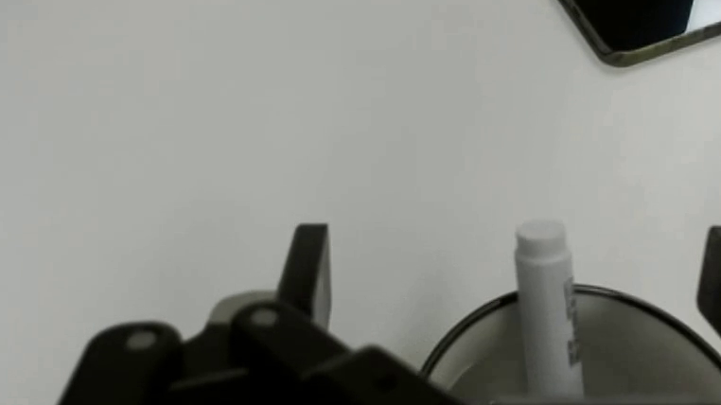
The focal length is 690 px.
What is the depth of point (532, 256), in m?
0.18
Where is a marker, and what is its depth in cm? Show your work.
Position in the image: (548, 314)
Edges: (518, 313), (574, 308)
Apparent span = √((574 − 518)² + (313 − 308)²) = 56 px
Actual span ≈ 1.4 cm
Depth = focal length × actual span ÷ apparent span = 690 × 1.4 ÷ 56 = 17.2 cm
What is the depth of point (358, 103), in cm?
33.5
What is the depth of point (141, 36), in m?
0.36
